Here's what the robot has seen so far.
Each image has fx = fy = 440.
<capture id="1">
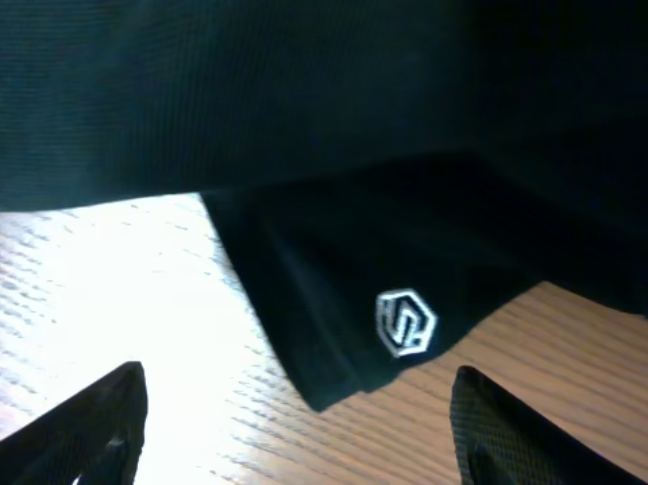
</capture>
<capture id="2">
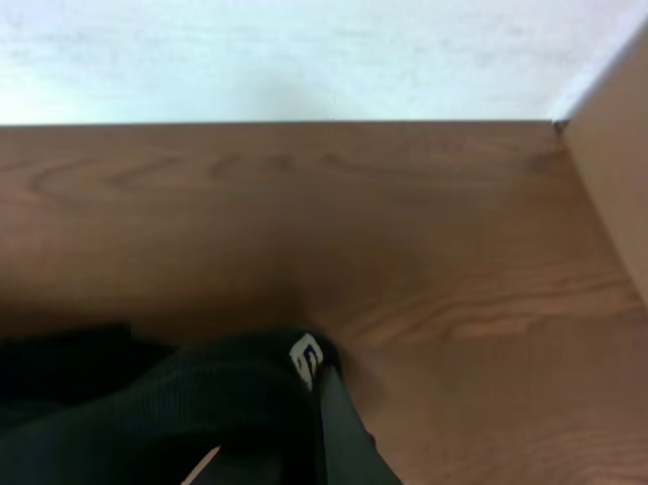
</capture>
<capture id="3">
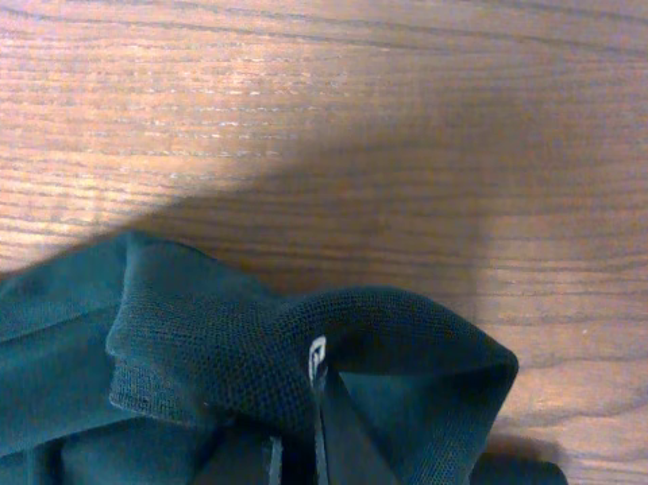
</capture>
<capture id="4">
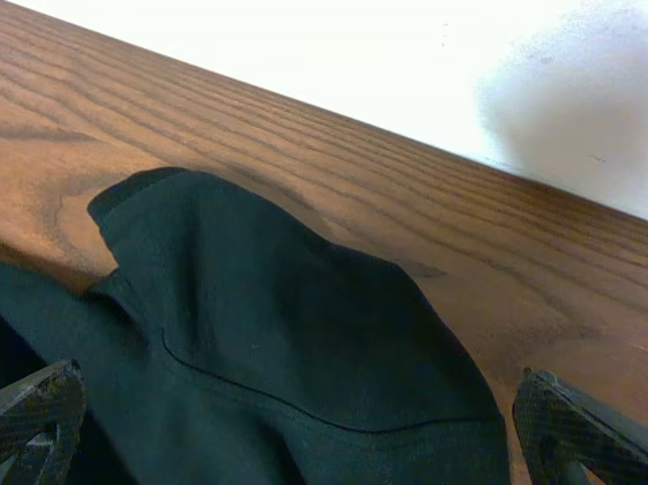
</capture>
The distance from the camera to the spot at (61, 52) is 25 cm.
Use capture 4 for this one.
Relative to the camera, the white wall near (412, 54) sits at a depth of 18 cm.
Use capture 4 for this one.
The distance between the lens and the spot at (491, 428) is 19 cm.
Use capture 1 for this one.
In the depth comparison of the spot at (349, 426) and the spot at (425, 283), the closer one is the spot at (425, 283).
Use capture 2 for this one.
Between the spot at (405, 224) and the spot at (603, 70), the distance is 37 cm.
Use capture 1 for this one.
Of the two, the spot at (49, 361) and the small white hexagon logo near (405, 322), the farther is the spot at (49, 361).
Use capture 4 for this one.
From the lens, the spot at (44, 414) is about 8 cm away.
